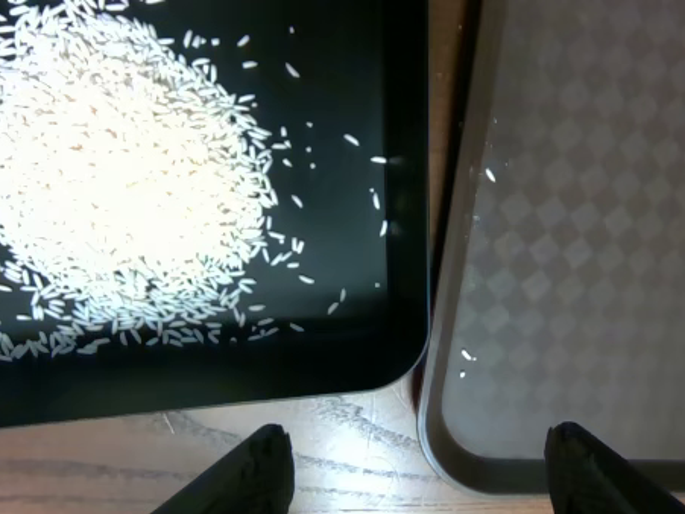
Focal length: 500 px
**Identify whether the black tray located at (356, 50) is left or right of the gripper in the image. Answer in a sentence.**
To bring the tool in line with the black tray located at (356, 50), nudge it left.

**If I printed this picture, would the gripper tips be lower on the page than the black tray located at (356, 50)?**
Yes.

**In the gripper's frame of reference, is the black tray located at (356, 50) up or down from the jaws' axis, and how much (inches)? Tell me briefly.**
Move 2.6 in up.

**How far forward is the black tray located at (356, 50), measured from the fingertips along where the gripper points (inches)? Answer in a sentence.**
The along-axis distance from the fingertips to the black tray located at (356, 50) works out to 5.8 in.

